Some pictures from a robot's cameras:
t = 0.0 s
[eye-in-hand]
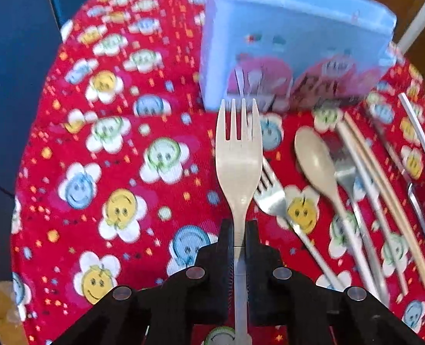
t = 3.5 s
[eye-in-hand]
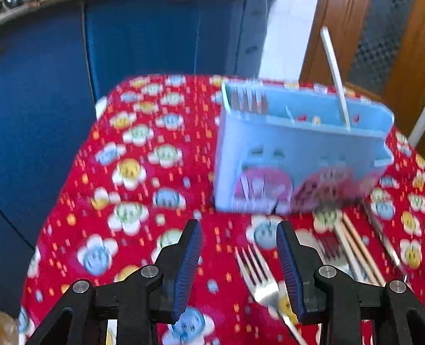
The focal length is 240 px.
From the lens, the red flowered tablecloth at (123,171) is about 0.265 m away.
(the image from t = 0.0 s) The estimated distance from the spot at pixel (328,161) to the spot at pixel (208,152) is 0.097 m.
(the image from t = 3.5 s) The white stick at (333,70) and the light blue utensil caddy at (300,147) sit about 0.101 m from each other.
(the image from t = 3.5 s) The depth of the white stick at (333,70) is 0.201 m.
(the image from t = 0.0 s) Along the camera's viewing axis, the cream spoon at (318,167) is 0.175 m out.
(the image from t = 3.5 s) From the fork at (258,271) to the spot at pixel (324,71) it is 1.461 m.
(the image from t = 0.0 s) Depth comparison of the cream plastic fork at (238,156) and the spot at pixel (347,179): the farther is the spot at pixel (347,179).
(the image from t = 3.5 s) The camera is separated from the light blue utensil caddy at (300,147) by 0.176 m.
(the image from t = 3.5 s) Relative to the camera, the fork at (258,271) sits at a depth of 0.188 m.
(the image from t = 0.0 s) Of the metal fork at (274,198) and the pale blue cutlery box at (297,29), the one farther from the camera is the metal fork.
